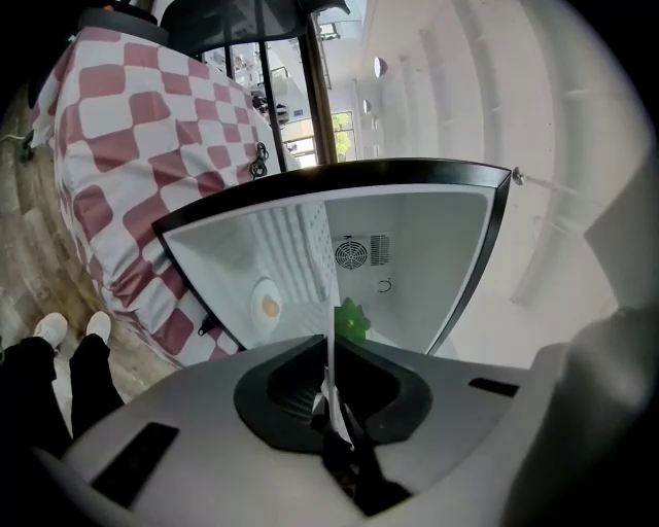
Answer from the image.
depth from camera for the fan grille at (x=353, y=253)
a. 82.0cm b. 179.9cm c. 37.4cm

c

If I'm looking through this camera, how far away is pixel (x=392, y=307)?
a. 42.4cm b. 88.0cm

a

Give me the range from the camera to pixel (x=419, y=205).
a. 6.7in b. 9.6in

b

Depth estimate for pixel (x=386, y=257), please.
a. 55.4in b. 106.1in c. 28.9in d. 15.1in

d

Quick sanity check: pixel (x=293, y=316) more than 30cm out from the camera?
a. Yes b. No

a

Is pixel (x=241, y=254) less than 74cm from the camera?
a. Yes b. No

a

